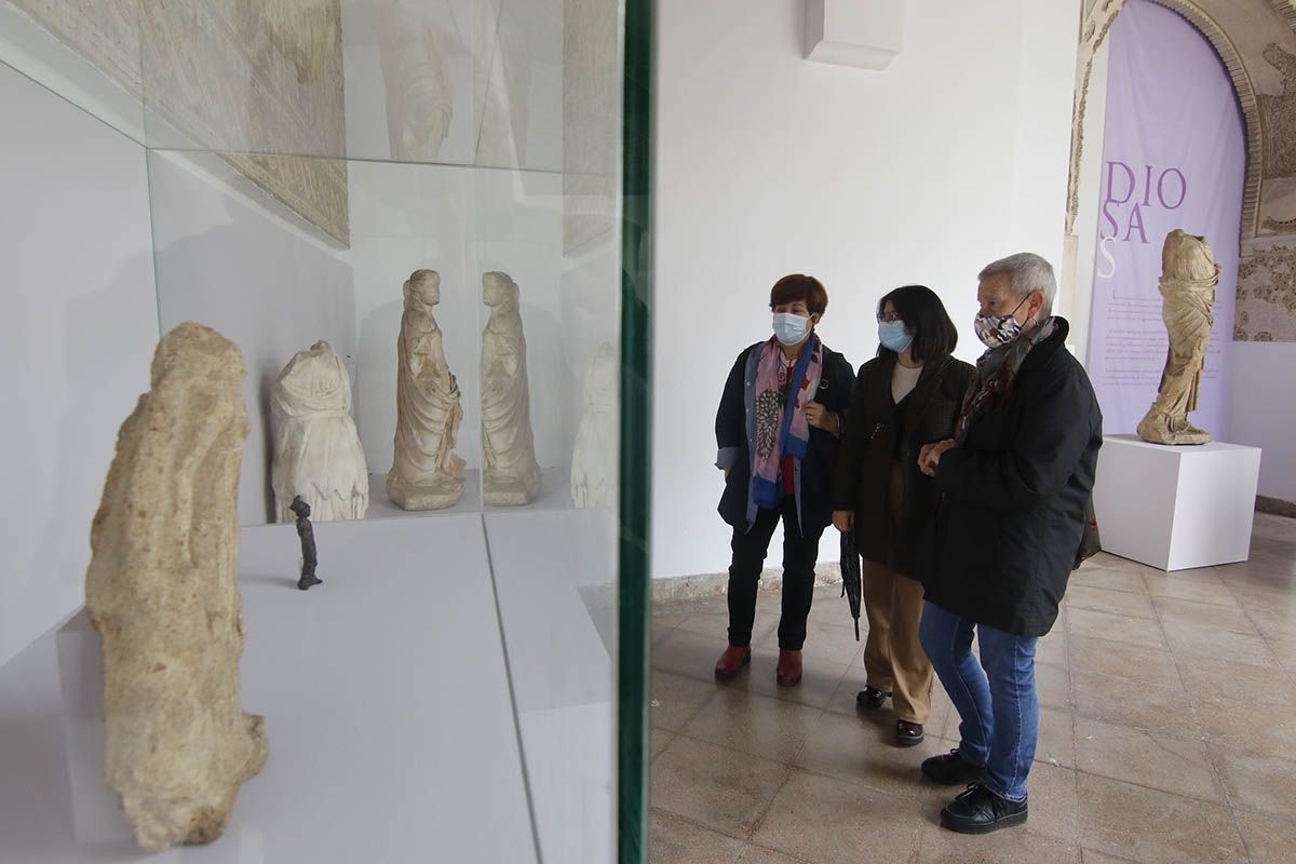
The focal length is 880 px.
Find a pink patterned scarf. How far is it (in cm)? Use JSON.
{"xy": [778, 417], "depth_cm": 333.8}
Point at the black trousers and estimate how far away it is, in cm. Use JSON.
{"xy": [791, 576], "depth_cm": 347.0}
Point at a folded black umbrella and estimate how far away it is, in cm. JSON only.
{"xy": [851, 577], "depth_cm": 334.1}
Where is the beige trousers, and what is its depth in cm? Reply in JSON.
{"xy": [895, 642], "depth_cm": 312.9}
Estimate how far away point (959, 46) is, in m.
4.779
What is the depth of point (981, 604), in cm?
244.5
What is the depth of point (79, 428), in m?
0.863
